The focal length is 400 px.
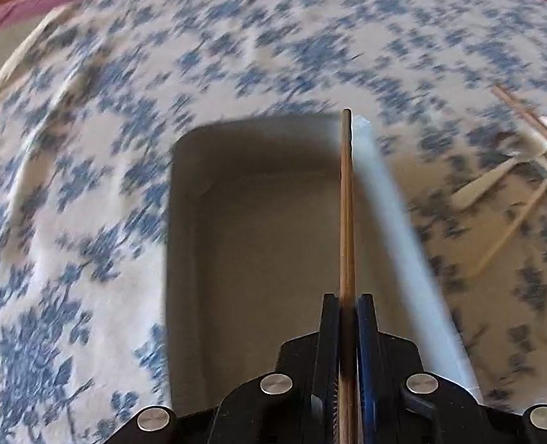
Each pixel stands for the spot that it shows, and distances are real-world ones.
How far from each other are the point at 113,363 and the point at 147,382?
0.03 metres

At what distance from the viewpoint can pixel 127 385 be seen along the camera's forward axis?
19.8 centimetres

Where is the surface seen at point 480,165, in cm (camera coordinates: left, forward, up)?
(-16.7, 28.8, 4.6)

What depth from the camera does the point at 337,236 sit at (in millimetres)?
251

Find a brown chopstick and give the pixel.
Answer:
(348, 208)

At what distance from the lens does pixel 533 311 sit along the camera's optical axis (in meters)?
0.21

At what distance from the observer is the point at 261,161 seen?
270 mm

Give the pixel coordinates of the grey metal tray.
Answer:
(247, 234)

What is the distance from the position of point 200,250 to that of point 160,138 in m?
0.12

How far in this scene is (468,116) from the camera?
0.33 metres

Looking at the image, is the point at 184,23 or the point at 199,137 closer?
the point at 199,137

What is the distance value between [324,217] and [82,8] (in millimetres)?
571

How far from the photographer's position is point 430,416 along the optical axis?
0.07m

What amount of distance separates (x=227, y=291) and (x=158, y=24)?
0.40 m

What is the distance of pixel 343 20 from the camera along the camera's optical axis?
452mm

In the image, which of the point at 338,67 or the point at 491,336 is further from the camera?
the point at 338,67

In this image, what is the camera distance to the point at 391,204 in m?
0.21

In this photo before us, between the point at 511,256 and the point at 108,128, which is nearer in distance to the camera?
the point at 511,256

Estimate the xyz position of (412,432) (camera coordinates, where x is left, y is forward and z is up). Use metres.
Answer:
(-0.026, 0.068, -0.043)
